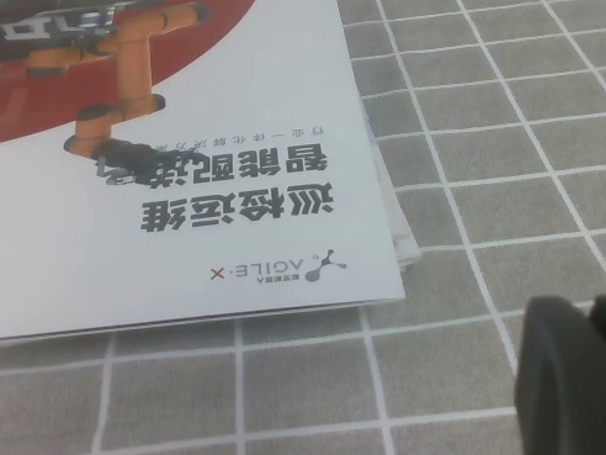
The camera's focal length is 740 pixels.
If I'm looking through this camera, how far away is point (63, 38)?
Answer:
around 0.411 metres
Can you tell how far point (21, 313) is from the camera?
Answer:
around 0.267 metres
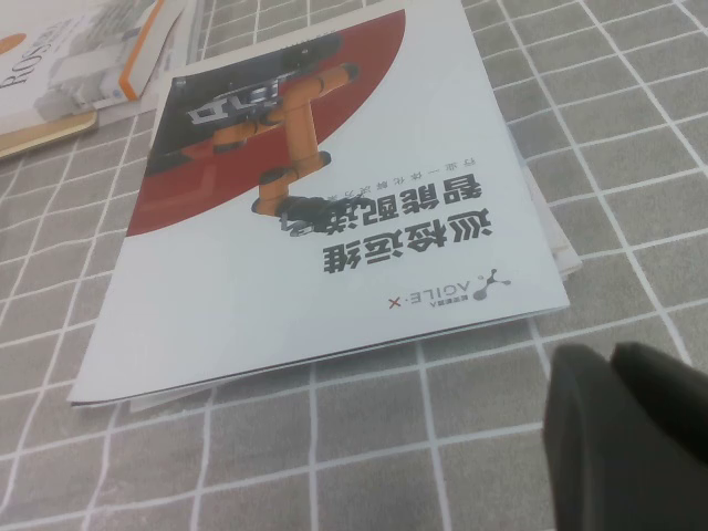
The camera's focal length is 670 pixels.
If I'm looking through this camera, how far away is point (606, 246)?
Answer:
around 0.292 metres
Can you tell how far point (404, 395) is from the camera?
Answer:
around 0.267 metres
